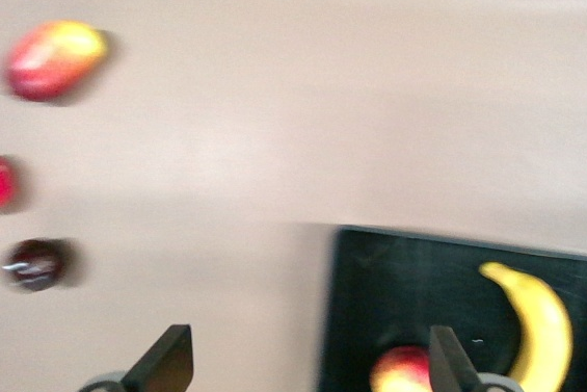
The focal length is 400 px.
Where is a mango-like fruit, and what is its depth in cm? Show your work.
Position in the image: (54, 57)
Endpoints: (14, 93), (90, 25)
Size in the image = sqrt((90 - 14)^2 + (93 - 25)^2) = 102 px
Real size: about 11.5 cm
Depth = focal length * real size / size in the image = 400 * 11.5 / 102 = 45.1 cm
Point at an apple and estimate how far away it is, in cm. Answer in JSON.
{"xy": [403, 387], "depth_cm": 38.5}
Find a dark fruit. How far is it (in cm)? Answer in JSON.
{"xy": [36, 262], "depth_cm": 44.8}
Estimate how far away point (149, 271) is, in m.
0.486
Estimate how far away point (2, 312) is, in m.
0.514
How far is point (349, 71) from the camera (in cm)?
44.8
